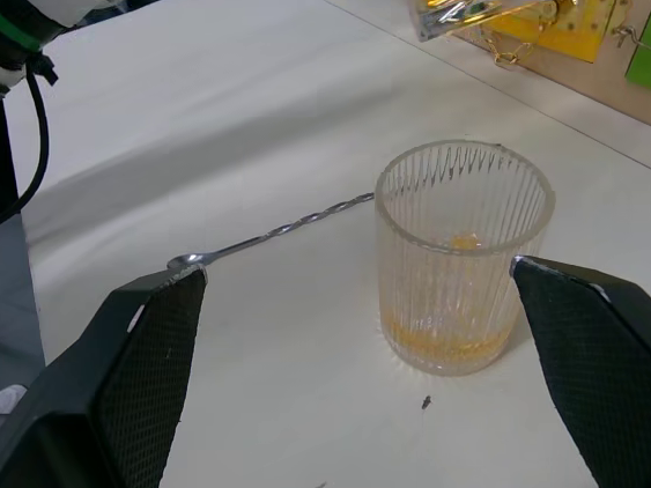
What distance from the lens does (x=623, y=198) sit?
11.58 inches

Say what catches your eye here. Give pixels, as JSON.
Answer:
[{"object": "short clear ribbed glass tumbler", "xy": [463, 256]}]

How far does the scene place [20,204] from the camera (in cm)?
33.8

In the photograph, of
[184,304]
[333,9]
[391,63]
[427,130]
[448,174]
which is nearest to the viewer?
[184,304]

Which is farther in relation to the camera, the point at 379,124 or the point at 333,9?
the point at 333,9

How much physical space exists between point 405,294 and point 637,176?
21.9cm

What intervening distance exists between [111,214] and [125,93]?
0.188 m

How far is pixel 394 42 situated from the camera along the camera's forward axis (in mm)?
475

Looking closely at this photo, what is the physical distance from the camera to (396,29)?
495mm

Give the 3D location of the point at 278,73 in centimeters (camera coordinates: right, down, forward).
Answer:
(-4.8, -17.3, 45.5)

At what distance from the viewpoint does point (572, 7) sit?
333mm

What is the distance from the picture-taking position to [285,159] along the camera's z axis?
0.362 meters

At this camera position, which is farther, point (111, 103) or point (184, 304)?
point (111, 103)

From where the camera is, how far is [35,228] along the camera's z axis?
0.333m

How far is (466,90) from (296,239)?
8.70 inches

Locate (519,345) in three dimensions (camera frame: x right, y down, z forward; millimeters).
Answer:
(101, 53, 236)

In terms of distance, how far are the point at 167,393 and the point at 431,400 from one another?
172mm

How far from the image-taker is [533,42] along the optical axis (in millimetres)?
378
